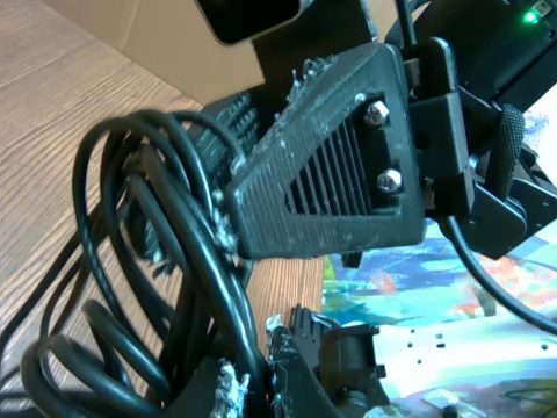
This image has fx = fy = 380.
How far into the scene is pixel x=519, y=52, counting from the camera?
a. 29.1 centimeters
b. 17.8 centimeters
b.
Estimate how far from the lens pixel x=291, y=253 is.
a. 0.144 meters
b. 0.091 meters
b.
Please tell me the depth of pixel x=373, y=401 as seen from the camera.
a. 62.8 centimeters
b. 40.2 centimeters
b.
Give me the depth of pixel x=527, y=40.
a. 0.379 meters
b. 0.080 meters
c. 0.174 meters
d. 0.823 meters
c.
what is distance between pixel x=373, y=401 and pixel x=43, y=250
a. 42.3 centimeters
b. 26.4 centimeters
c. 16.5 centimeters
a.
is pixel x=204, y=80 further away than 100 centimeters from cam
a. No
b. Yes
a.
